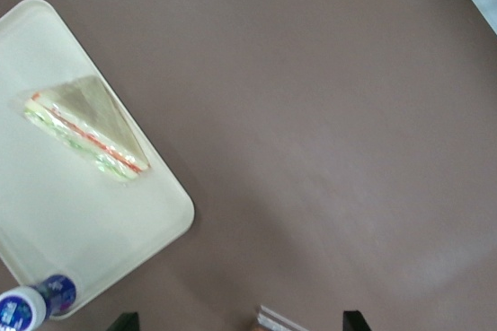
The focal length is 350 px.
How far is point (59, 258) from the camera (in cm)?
48.3
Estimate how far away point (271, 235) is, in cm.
46.7
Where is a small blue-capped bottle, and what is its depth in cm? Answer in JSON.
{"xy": [23, 307], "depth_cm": 40.1}
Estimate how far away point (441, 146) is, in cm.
45.1
